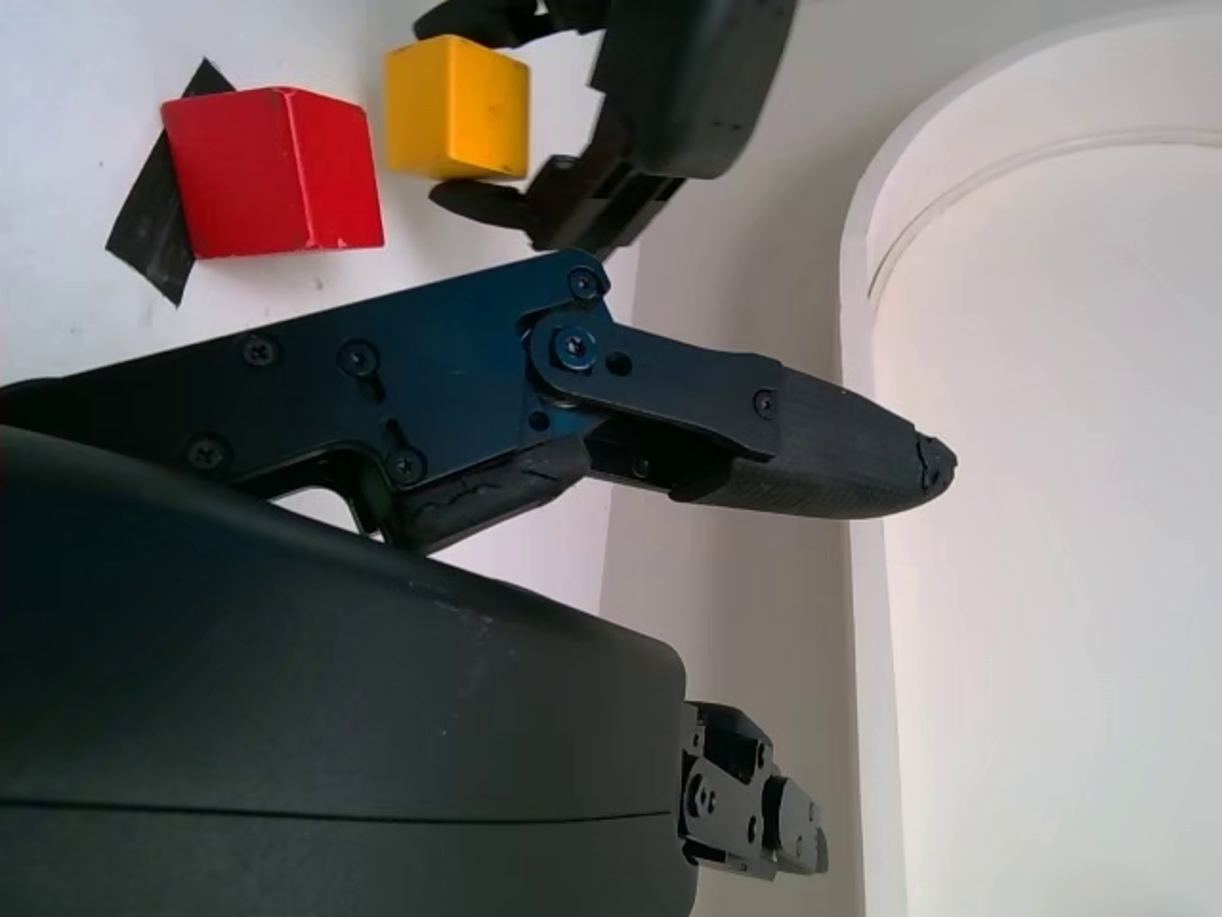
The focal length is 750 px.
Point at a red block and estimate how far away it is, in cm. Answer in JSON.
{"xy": [273, 163], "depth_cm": 23.7}
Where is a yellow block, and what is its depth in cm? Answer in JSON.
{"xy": [447, 132], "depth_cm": 34.2}
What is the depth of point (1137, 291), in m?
0.668
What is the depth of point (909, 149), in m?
0.710
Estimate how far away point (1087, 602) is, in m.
0.582
